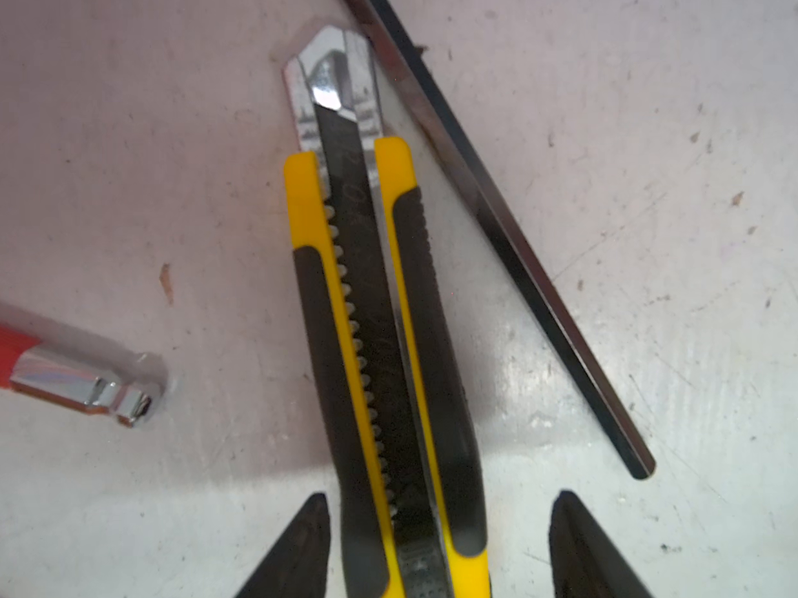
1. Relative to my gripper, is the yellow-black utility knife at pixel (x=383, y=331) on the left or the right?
left
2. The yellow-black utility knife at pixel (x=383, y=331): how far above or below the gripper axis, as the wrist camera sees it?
up by 3.1 cm
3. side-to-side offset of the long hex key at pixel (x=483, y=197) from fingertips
right by 1.2 cm
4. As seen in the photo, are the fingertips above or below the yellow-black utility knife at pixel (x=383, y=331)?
below
